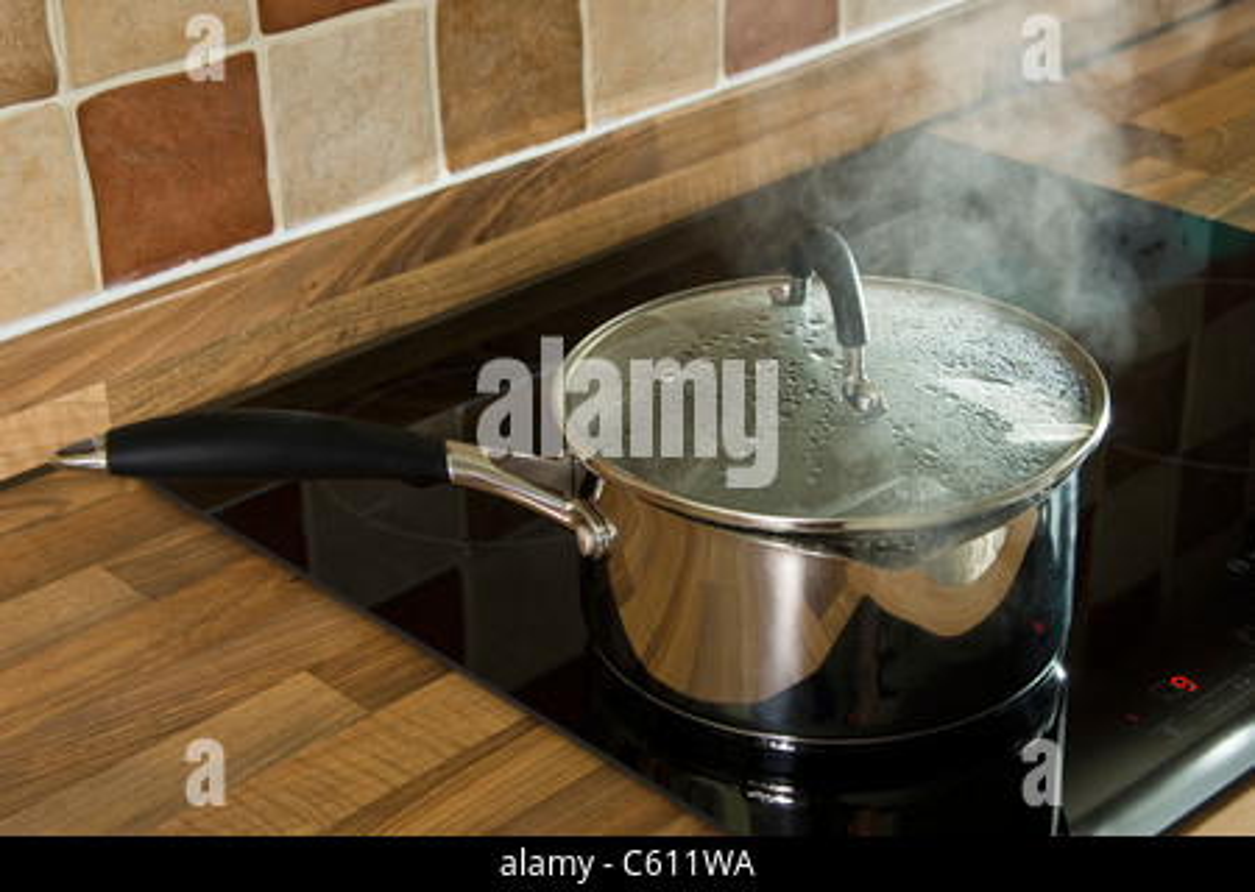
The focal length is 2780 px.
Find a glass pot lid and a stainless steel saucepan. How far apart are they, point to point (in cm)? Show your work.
Glass pot lid: pixel (829, 402), depth ≈ 106.0 cm
Stainless steel saucepan: pixel (773, 494), depth ≈ 101.1 cm
Gap in the image plane ≈ 4.2 cm
Depth gap = 106.0 - 101.1 = 4.9 cm
Distance = √(gap in the image plane² + depth gap²) = √(4.2² + 4.9²) = 6.5 cm
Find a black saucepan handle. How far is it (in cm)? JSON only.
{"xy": [274, 447], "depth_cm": 104.8}
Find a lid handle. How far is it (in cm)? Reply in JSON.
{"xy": [843, 308], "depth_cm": 103.8}
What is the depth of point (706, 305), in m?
1.15
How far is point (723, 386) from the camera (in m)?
1.08
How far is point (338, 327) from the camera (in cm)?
128.9
